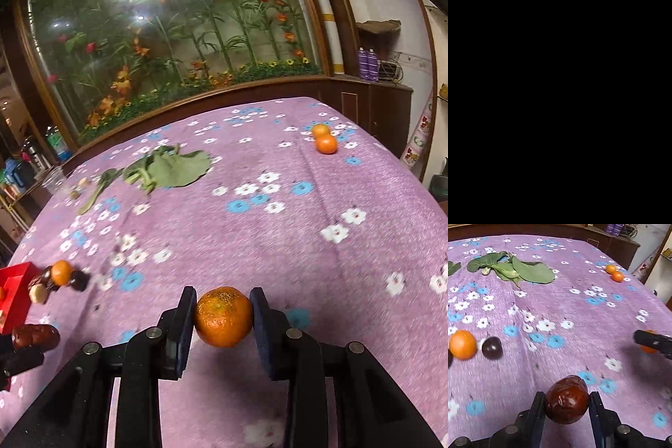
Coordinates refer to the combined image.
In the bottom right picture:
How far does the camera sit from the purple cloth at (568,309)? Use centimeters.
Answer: Approximately 29.4cm.
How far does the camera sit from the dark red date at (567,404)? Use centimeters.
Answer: Approximately 10.5cm.
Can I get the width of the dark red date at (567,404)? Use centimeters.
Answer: 2.9cm
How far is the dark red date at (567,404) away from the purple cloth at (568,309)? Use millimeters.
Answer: roughly 217mm
